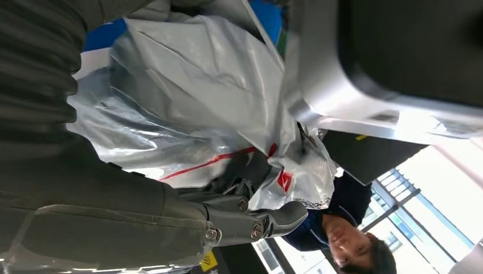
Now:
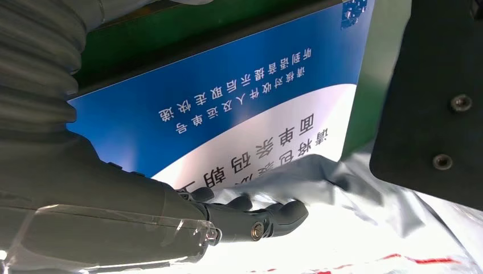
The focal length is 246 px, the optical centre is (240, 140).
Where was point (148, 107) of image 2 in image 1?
out of view
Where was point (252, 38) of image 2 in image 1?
out of view
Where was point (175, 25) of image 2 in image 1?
out of view
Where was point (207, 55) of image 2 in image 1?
out of view
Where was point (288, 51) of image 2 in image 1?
out of view
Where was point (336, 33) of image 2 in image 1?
out of view
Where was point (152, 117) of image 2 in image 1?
out of view
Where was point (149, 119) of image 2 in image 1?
out of view
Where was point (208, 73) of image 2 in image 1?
out of view
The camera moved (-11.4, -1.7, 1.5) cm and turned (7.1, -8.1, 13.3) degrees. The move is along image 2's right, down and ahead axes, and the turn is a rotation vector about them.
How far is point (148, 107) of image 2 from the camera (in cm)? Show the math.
In image 1: out of view, so can't triangulate
Estimated depth ≈ 23.2 cm
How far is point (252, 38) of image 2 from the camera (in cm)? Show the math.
In image 1: out of view, so can't triangulate
Estimated depth ≈ 25.7 cm
